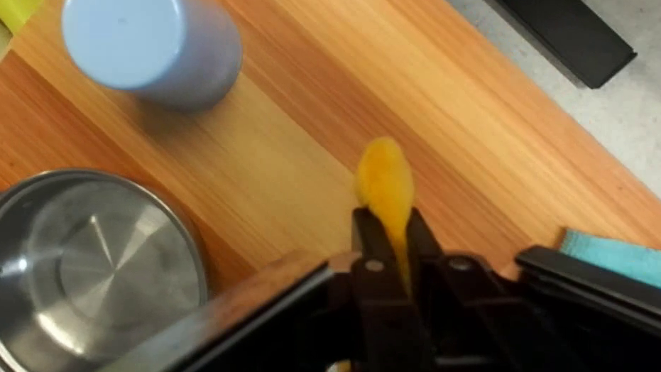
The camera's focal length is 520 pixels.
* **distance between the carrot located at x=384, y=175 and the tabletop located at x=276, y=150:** 7 cm.
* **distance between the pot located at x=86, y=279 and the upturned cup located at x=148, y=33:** 12 cm.
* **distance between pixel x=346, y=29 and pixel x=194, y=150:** 9 cm.
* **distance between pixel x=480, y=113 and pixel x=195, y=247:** 13 cm.
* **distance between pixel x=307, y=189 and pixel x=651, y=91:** 84 cm.
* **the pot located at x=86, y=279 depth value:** 22 cm.
